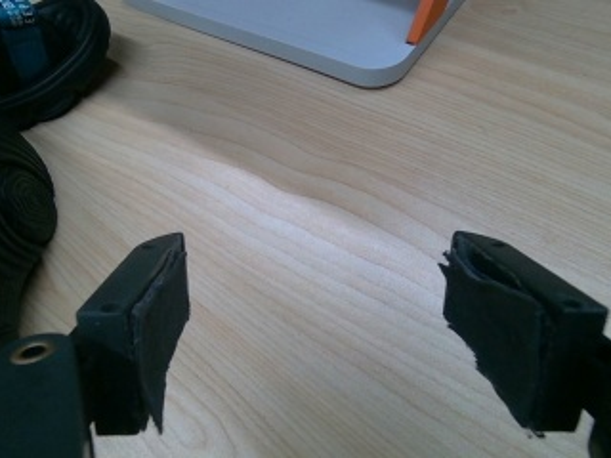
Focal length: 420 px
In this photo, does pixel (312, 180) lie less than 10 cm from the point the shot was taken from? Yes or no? No
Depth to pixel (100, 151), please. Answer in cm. 23.7 cm
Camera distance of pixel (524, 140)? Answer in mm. 218 mm
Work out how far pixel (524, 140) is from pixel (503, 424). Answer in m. 0.139 m
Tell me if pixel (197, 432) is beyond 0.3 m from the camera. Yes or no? No
